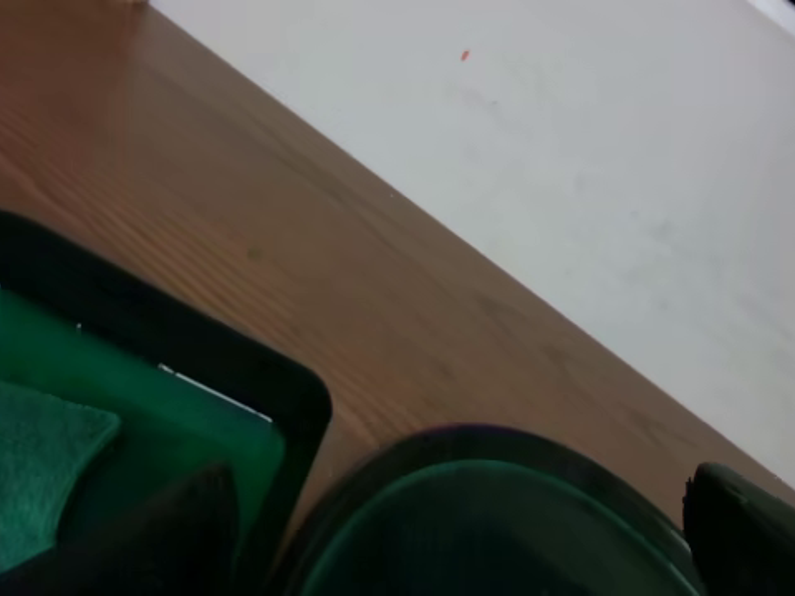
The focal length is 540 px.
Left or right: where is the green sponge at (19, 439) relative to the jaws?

left

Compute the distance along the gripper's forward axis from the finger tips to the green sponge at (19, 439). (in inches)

3.0 in

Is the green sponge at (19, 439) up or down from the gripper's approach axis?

down

